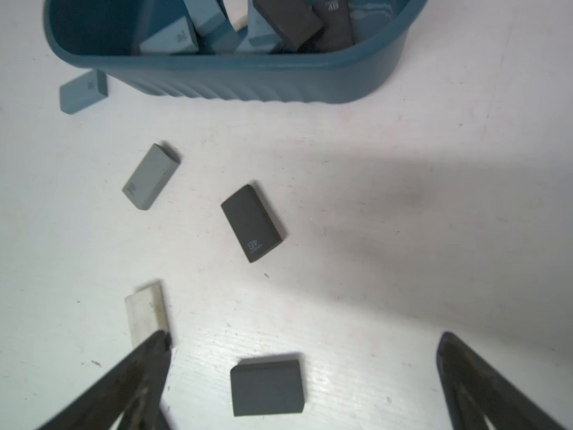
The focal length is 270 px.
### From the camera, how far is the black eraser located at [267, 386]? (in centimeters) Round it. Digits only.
16

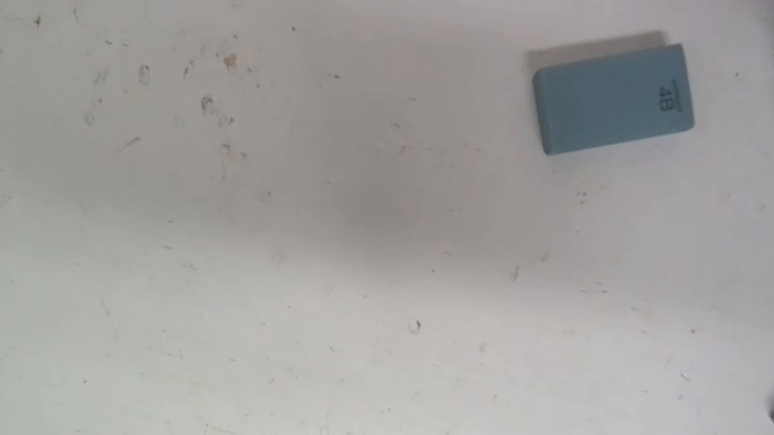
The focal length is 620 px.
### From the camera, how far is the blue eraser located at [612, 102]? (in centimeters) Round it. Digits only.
19

